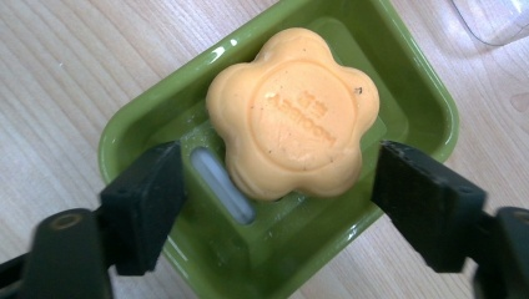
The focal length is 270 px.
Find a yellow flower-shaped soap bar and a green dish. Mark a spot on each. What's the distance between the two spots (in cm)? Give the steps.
Yellow flower-shaped soap bar: at (292, 102), depth ~ 7.6 cm
Green dish: at (252, 261), depth ~ 12.2 cm
Offset in the image plane ~ 6.5 cm
Depth offset = 12.2 - 7.6 = 4.6 cm
Straight-line distance = sqrt(offset in the image plane**2 + depth offset**2) = sqrt(6.5**2 + 4.6**2) = 8.0 cm
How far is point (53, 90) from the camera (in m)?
0.12
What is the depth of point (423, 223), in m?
0.07
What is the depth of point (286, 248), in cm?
11.6
